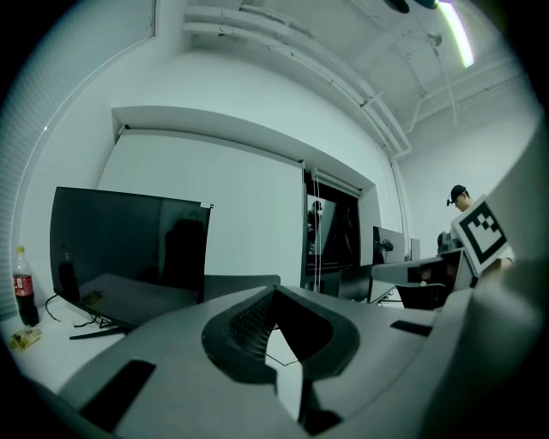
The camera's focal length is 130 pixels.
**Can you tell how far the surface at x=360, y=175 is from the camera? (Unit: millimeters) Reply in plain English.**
The surface at x=360, y=175 appears at a camera distance of 1059 mm.

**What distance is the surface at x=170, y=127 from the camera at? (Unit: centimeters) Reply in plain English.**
Relative to the camera, the surface at x=170, y=127 sits at a depth of 56.6 cm.

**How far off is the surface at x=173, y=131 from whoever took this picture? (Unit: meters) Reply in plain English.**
From the lens, the surface at x=173, y=131 is about 0.579 m away.

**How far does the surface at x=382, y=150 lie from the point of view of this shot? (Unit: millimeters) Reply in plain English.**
The range from the camera to the surface at x=382, y=150 is 1717 mm.

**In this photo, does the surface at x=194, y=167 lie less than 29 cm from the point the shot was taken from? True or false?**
False

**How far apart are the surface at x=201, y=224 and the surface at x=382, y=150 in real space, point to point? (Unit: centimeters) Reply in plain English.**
The actual distance between the surface at x=201, y=224 and the surface at x=382, y=150 is close to 280.1 cm.

